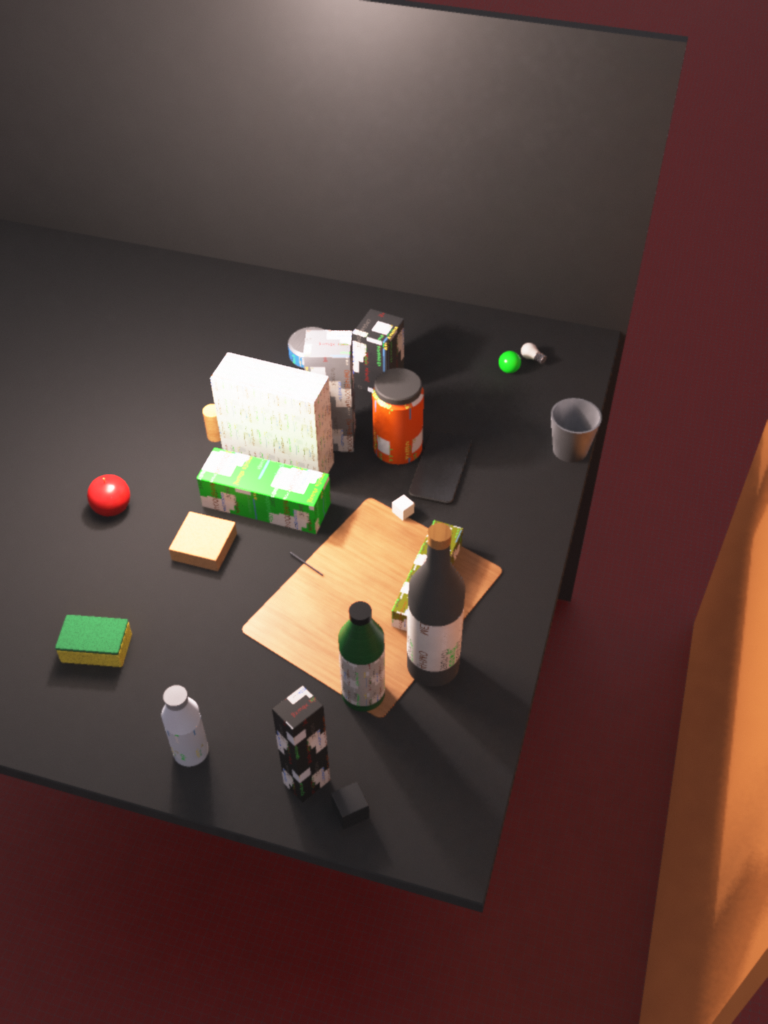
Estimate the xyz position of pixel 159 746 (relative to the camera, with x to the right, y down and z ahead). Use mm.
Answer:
(-310, 324, 1513)

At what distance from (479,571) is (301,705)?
0.47m

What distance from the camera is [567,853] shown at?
7.580 ft

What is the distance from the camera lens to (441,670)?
154.0 centimetres

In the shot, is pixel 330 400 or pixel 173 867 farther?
pixel 173 867

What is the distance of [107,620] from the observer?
1606 mm

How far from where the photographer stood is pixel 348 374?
1746mm

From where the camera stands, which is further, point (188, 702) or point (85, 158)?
point (85, 158)

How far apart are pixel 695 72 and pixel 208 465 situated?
356.4cm

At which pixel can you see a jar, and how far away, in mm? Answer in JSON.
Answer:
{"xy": [398, 416], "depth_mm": 1767}

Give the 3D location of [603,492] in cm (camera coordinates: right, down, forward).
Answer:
(59.6, -5.3, 297.6)

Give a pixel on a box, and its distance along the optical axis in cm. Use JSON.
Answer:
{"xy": [264, 490], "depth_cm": 173.0}

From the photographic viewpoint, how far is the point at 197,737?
4.764ft

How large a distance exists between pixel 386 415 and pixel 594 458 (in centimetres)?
73.2

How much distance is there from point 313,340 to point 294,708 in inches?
25.95

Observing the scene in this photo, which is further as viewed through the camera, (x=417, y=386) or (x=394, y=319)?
(x=394, y=319)

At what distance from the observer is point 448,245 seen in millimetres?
2053

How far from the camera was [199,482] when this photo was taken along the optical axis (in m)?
1.75

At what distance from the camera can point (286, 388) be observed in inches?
66.82
